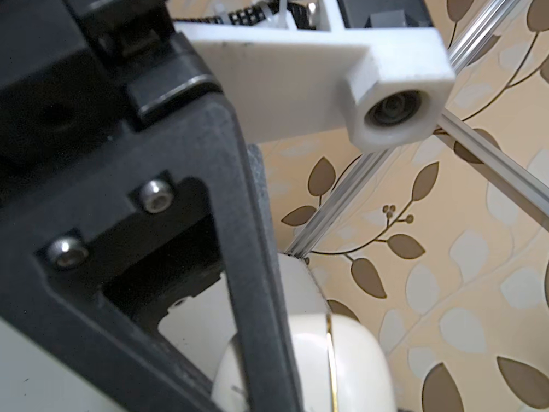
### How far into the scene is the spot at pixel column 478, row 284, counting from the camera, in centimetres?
59.3 cm

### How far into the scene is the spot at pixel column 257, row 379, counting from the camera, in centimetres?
7.5 cm

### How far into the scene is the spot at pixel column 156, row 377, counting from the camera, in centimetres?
7.5 cm

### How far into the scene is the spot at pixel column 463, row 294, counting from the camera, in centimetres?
60.5 cm

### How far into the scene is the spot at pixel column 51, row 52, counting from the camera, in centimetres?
7.5 cm

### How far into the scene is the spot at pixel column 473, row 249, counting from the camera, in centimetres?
61.6 cm

